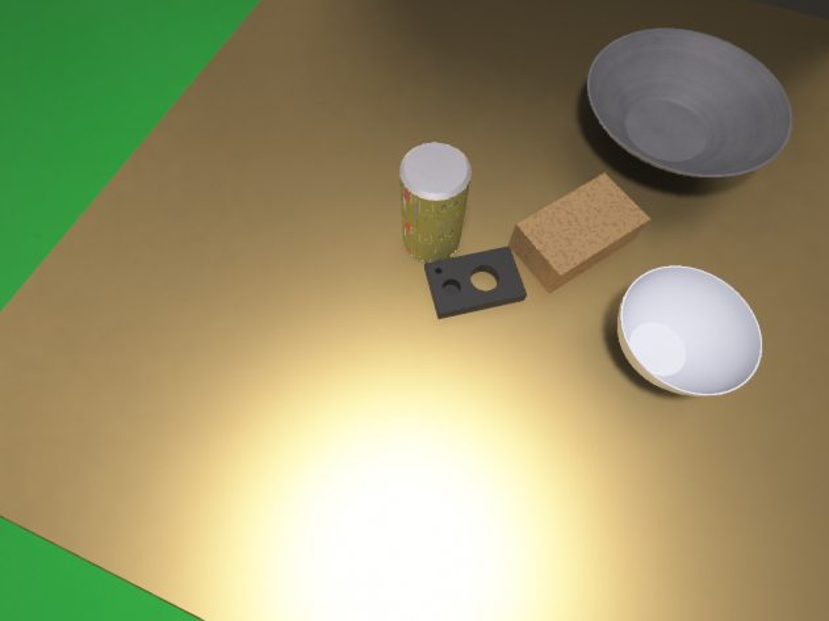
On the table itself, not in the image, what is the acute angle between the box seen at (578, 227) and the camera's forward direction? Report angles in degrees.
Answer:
57
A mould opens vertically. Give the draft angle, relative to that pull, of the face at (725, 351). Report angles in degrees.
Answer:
29
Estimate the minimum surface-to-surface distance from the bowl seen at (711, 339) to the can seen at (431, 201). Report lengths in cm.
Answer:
17
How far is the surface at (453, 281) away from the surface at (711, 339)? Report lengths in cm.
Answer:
26
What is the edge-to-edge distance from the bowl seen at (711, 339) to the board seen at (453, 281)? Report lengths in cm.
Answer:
9
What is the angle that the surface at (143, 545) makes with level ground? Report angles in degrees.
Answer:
0
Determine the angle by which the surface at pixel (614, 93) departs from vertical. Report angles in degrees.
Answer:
53
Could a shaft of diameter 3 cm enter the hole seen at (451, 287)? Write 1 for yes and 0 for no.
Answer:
0
